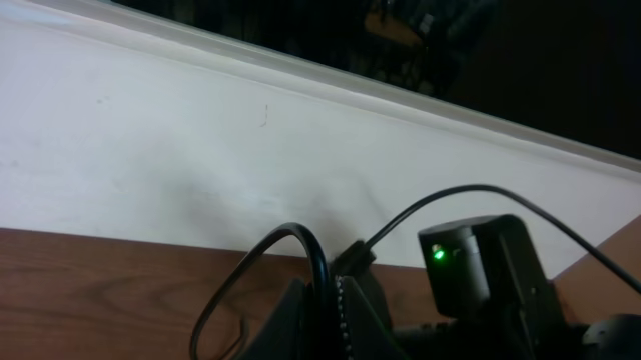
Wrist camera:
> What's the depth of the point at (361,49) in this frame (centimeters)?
185.7 centimeters
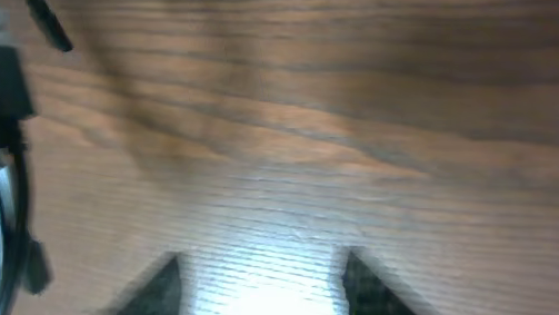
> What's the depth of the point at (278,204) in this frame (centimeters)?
19.7 centimeters
